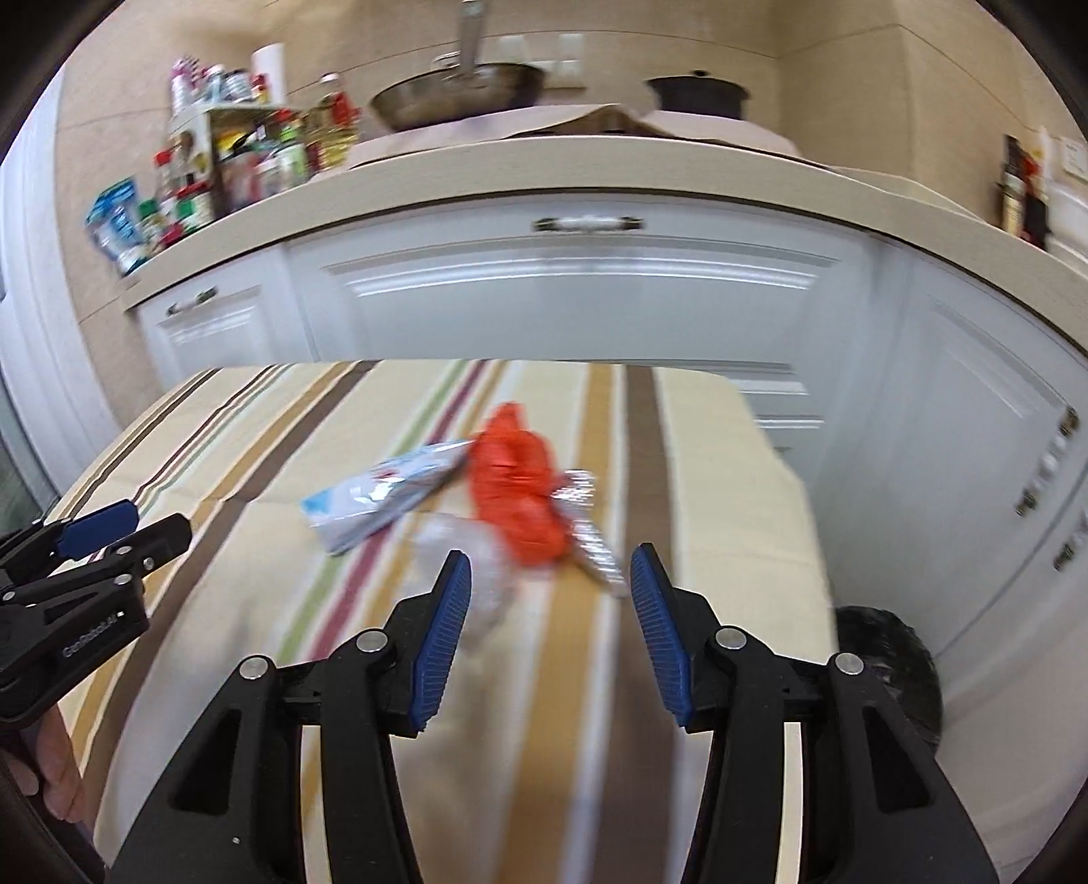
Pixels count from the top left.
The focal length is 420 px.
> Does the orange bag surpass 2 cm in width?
Yep.
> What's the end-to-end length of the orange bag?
It's about 7.6 cm long.
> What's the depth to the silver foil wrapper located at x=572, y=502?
Depth: 19.9 cm.
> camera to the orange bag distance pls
The orange bag sits about 19.4 cm away.
